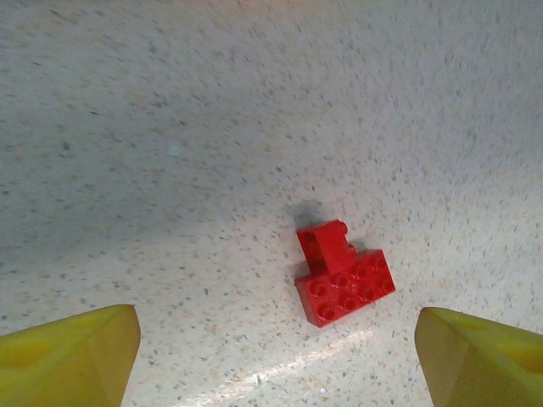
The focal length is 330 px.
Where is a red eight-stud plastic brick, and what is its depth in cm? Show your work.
Location: (348, 279)
Endpoints: (324, 224), (353, 311)
Span in the image = √((353 − 324)² + (311 − 224)²) = 92 px
True span ≈ 6.2 cm
Depth = focal length × true span ÷ span in the image = 330 × 6.2 ÷ 92 = 22.2 cm
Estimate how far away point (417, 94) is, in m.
0.283
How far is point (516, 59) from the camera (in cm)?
32.4
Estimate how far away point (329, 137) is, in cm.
25.3
